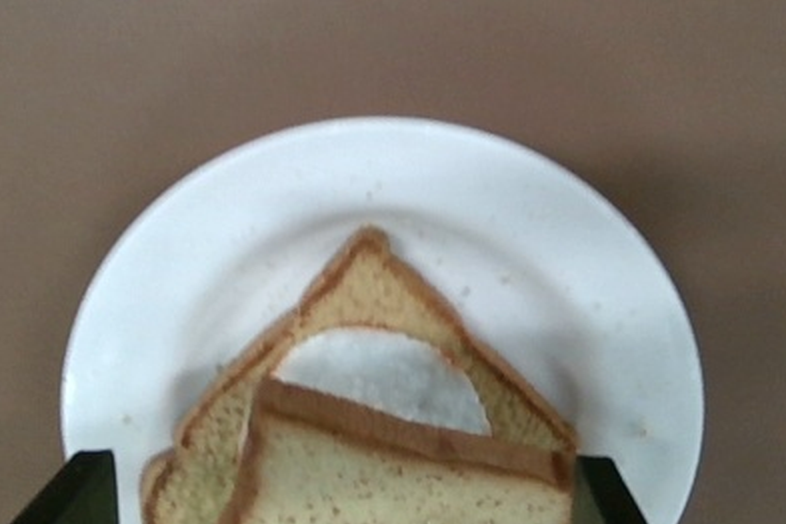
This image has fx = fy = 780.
Tell me the sideways offset of the white plate at column 599, row 291 relative to the end effector.
80 mm right

Which vertical way does the arm shift, in its camera's picture, to aim straight at the white plate at column 599, row 291?
up

So how far away from us is the white plate at column 599, row 291 in this picture?
269 mm

